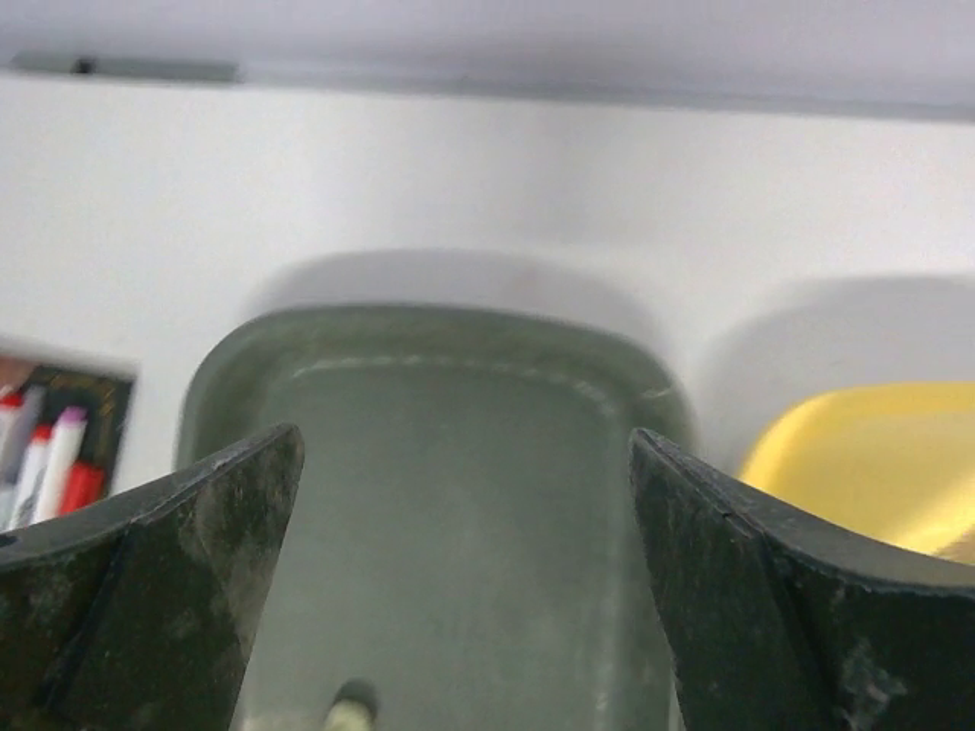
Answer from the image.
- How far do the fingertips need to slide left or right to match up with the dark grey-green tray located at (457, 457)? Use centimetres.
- left by 1.9 centimetres
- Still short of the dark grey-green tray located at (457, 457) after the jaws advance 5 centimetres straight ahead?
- yes
